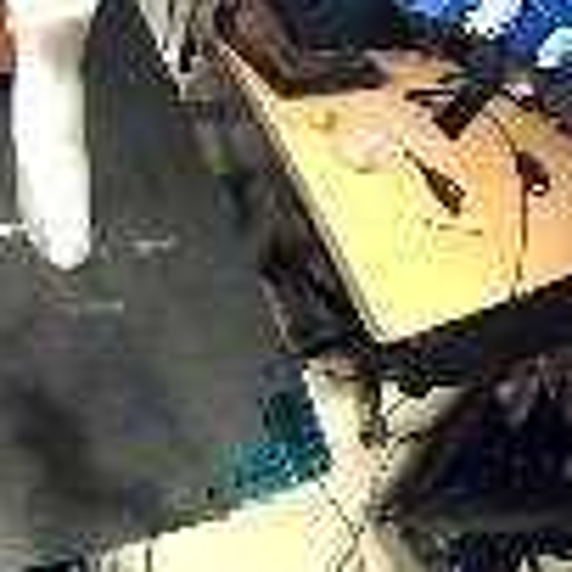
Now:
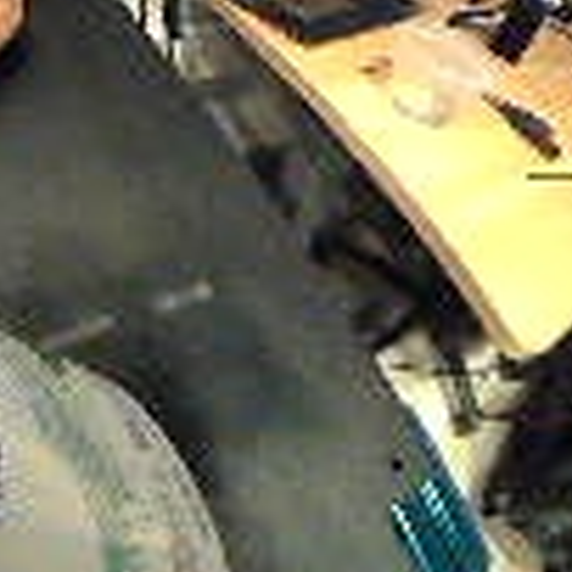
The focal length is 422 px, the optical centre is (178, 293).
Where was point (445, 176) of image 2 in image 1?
[356, 210]
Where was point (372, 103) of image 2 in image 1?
[315, 146]
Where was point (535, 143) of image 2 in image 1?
[444, 199]
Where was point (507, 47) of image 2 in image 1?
[451, 122]
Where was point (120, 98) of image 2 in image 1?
[136, 109]
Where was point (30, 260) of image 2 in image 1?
hidden
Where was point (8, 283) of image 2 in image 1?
hidden
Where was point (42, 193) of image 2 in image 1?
hidden
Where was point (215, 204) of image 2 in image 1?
[186, 194]
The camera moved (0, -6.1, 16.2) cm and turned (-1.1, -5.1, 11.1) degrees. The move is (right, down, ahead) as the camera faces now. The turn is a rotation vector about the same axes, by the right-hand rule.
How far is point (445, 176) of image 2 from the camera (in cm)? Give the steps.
In image 1: (356, 210)
Lens distortion: too large to triangulate
Depth by eye ~ 38.0 cm
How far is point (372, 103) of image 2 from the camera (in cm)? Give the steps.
In image 1: (315, 146)
Lens distortion: too large to triangulate
Depth by eye ~ 42.6 cm
